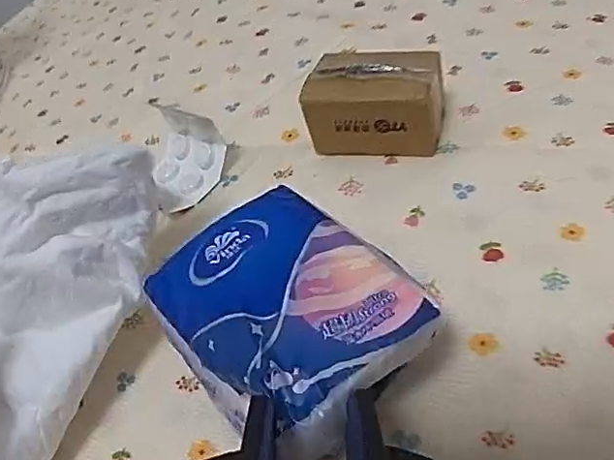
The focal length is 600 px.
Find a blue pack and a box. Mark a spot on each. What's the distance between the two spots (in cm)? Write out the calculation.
Blue pack: at (274, 302), depth ≈ 14.1 cm
Box: at (365, 101), depth ≈ 19.7 cm
Difference in the image plane ≈ 6.9 cm
Depth difference = 19.7 - 14.1 = 5.6 cm
Total distance = sqrt(difference in the image plane^2 + depth difference^2) = sqrt(6.9^2 + 5.6^2) = 8.9 cm
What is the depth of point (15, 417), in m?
0.153
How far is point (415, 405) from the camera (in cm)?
14.5
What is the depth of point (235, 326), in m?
0.141
